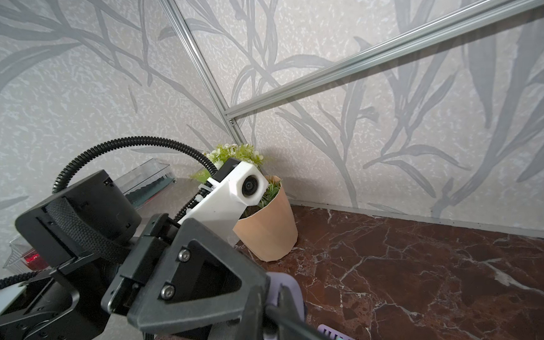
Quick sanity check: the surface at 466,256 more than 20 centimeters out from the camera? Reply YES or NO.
YES
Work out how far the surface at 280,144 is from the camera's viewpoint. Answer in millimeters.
740 millimeters
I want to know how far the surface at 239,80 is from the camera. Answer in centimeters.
68.8 centimeters
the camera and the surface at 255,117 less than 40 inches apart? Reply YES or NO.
YES
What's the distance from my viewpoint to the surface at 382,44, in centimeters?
38.7 centimeters
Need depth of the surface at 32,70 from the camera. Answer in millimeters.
482 millimeters
